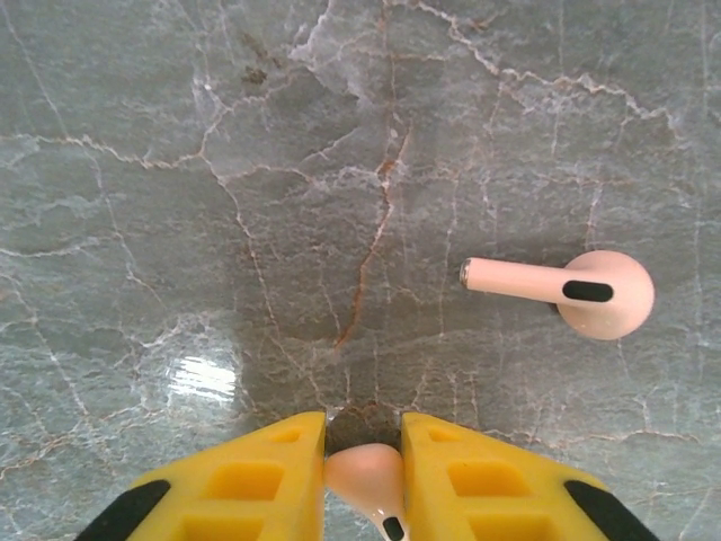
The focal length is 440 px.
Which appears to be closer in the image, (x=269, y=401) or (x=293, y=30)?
(x=293, y=30)

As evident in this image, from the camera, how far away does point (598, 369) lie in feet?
0.299

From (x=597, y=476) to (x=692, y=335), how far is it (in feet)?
0.124

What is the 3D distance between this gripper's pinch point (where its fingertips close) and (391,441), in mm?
6

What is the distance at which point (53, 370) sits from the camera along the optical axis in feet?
0.286

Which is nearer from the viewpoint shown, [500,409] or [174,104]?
[174,104]

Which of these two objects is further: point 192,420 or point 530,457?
point 192,420

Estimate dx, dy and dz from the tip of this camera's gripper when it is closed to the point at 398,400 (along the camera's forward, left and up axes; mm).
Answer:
(-2, -7, 7)

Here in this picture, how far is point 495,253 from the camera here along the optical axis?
0.083 m

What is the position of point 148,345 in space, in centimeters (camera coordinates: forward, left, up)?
(8.6, 4.3, -1.5)

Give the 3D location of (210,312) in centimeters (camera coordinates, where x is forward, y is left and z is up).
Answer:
(8.5, 3.0, -0.9)

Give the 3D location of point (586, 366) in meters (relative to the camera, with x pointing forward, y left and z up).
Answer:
(0.091, -0.046, -0.021)

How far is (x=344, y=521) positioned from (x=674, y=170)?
0.100 metres

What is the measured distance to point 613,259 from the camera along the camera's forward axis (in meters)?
0.077

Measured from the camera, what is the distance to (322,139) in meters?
0.076

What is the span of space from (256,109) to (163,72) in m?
0.016

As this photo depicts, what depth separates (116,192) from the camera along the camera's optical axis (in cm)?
7.7

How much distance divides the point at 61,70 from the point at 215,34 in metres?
0.026

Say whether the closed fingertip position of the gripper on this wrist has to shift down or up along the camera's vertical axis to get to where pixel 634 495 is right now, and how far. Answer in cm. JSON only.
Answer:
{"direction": "down", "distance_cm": 1.8}

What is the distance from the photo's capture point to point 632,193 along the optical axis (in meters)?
0.080

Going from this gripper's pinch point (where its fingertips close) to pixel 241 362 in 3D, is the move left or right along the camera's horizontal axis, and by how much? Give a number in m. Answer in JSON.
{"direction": "left", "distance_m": 0.025}

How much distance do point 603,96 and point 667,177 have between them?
0.065ft

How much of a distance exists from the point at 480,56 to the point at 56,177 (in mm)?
76

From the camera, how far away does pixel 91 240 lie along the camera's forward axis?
0.080 m

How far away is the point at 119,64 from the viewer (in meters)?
0.071
